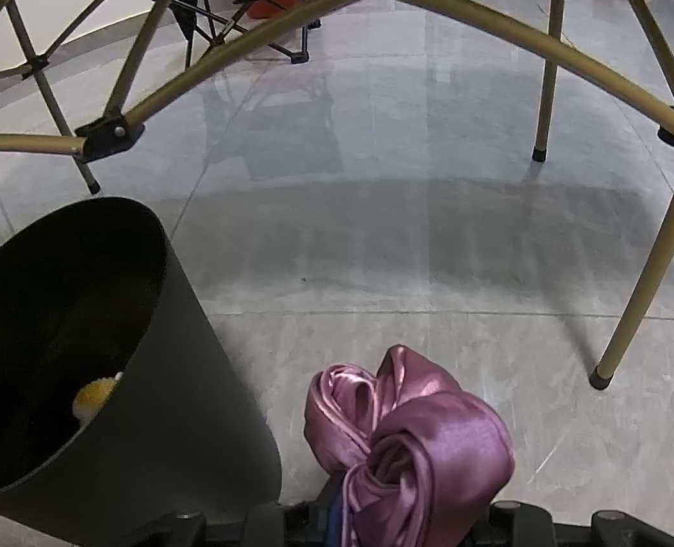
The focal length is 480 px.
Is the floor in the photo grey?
Yes, the floor is grey.
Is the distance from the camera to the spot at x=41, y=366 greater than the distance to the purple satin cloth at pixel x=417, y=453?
Yes
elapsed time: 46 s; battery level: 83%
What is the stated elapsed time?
46 seconds.
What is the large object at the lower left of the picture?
A dark, open-topped bin.
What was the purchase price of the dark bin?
The purchase price of the bin cannot be determined from the photo.
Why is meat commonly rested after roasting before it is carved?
Resting allows the juices to redistribute, so that less liquid is lost when the meat is carved.
